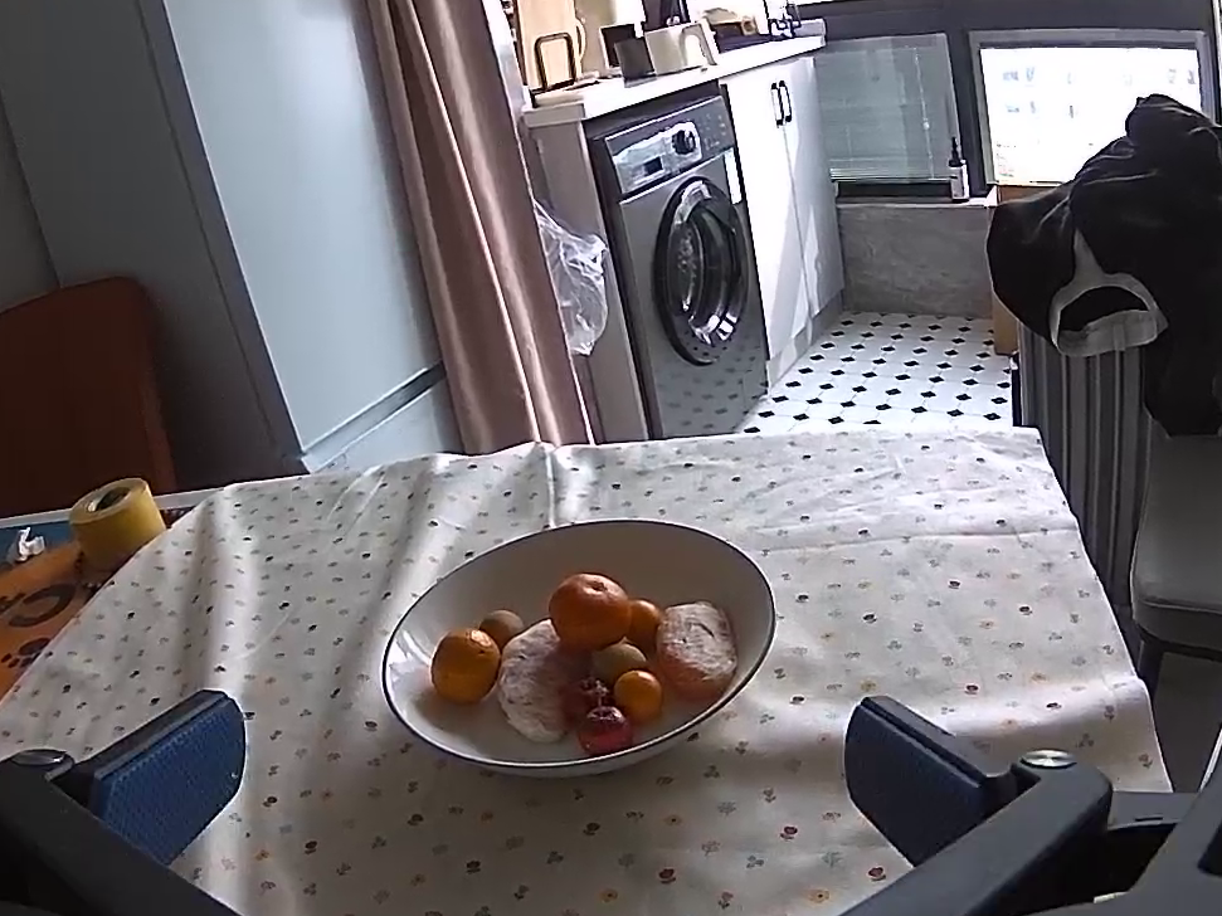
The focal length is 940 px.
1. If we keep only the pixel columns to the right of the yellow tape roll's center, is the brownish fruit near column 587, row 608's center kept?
yes
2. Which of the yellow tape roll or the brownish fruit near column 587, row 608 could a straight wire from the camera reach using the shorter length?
the brownish fruit
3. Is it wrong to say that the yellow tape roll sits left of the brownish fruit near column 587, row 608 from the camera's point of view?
no
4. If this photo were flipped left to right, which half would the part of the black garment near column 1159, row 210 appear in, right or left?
left
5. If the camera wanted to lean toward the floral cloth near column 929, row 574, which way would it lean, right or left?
right
